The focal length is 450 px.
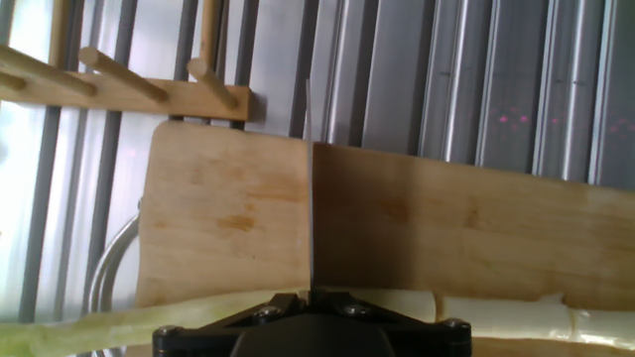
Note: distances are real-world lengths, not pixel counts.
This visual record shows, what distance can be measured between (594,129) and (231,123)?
240 millimetres

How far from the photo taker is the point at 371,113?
0.296m

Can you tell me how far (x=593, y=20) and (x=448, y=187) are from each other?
0.152 metres

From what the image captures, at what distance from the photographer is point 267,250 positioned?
0.913 feet

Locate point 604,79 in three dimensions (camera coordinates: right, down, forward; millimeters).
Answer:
(189, -63, 299)

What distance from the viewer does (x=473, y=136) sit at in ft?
0.974

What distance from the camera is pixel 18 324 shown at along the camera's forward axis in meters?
0.269

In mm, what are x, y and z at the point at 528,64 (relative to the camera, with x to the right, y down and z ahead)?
(138, -73, 299)

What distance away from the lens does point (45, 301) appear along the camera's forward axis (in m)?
0.290

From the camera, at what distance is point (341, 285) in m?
0.279

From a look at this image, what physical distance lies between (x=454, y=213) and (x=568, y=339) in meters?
0.101

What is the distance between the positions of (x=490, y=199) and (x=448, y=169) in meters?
0.032

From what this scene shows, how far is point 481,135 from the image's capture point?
29.7 cm

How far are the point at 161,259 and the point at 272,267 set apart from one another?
0.224ft

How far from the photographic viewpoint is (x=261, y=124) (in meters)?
0.295

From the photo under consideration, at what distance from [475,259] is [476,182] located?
0.157 ft

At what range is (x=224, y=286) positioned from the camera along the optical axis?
277mm

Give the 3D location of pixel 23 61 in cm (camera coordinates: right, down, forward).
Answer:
(-14.1, -5.3, 21.4)
